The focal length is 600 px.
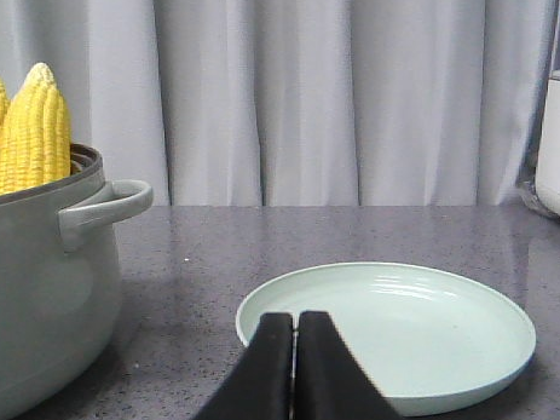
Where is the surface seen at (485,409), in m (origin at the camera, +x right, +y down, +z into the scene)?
(0.121, 0.117, 0.353)

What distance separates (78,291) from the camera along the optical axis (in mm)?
354

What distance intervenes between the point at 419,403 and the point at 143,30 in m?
0.583

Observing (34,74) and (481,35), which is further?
(481,35)

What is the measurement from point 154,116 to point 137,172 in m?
0.079

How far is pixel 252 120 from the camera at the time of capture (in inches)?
30.45

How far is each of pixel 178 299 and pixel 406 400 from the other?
250 millimetres

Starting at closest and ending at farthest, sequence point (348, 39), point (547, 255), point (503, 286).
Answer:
point (503, 286), point (547, 255), point (348, 39)

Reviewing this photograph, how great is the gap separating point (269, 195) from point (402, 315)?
0.385 m

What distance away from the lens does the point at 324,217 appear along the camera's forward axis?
0.749 meters

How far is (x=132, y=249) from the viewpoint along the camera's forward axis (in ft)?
2.083

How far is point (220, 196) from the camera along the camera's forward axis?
31.97 inches

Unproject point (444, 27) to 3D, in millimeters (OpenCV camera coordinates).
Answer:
(200, -223, 729)

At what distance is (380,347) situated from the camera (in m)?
0.412

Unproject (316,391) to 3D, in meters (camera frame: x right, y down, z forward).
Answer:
(0.005, 0.026, 0.087)

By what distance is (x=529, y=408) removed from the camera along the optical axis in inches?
14.03

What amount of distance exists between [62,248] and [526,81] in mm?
617

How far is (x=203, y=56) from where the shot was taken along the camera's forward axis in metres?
0.771

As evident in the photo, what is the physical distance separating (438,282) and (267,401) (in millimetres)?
419

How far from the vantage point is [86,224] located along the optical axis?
337mm

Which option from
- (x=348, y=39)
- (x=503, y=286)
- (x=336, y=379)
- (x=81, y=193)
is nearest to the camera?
(x=336, y=379)

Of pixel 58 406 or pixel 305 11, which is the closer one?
pixel 58 406

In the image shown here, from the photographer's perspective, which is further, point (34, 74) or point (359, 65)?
point (359, 65)
